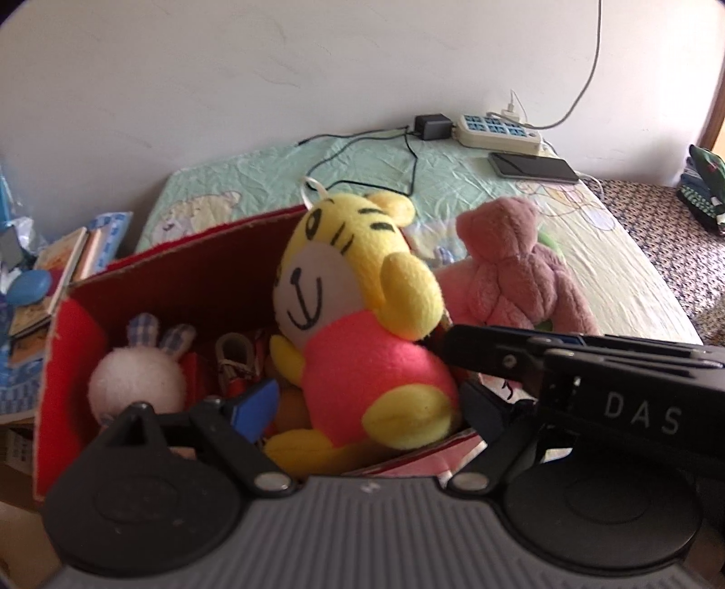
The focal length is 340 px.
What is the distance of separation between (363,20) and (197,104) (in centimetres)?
32.8

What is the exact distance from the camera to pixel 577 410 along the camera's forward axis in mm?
73

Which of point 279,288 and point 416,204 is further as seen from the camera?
point 416,204

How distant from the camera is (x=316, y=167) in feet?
1.719

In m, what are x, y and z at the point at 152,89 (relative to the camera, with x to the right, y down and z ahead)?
(-0.396, -0.377, 0.415)

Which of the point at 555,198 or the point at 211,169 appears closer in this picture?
the point at 555,198

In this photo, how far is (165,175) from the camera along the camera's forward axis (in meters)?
0.555

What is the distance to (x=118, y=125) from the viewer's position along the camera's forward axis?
17.18 inches

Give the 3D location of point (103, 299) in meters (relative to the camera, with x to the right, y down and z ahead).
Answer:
(-0.241, -0.001, 0.229)

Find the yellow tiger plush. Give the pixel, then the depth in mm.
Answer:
(358, 326), 178 mm

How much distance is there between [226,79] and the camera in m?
0.454

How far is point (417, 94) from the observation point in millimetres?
562

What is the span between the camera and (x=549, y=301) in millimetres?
236

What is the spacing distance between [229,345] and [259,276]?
69 millimetres

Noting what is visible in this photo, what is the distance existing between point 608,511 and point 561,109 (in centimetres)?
86.0

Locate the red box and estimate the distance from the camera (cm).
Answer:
(190,267), 24.4 cm

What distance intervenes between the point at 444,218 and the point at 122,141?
24.29 inches

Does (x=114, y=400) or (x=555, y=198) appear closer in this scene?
(x=114, y=400)

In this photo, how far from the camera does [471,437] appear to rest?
144mm
